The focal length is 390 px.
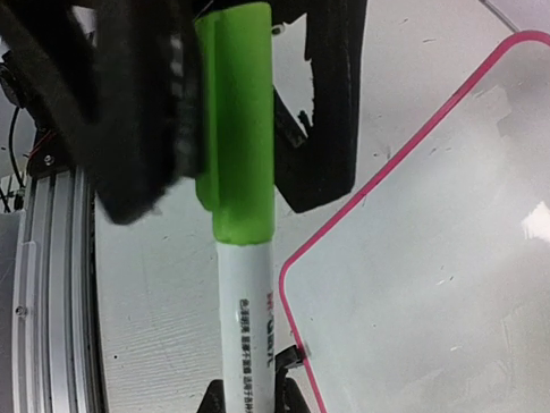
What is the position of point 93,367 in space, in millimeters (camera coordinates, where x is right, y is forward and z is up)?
(-171, 323, -155)

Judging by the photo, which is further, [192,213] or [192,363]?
[192,213]

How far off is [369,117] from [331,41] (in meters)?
0.41

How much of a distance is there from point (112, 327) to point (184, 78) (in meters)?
0.36

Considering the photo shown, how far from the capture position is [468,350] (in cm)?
18.9

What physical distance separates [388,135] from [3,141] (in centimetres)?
54.5

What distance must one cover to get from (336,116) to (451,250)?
154mm

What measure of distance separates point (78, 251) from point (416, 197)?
1.112 feet

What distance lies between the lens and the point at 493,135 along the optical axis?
185 millimetres

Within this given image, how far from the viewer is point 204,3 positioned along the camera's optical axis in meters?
0.11

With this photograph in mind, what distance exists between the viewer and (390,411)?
22.6cm

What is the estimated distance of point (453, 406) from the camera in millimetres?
192

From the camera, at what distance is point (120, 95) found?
4.5 centimetres

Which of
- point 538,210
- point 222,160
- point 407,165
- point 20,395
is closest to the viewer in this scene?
point 222,160

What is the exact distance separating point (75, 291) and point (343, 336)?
27.1 centimetres

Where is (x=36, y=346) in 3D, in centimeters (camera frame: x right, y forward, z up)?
(-23.8, 32.6, -14.3)

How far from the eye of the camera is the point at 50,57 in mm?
58

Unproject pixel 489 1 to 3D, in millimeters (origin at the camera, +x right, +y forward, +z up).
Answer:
(449, 648, 416)

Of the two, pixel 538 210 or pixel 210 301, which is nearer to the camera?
pixel 538 210

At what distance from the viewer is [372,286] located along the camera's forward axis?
249mm

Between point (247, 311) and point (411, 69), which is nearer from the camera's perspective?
point (247, 311)

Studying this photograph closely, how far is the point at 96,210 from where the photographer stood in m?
0.42

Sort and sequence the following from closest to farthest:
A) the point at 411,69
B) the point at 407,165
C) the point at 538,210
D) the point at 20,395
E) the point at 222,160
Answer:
the point at 222,160
the point at 538,210
the point at 407,165
the point at 20,395
the point at 411,69
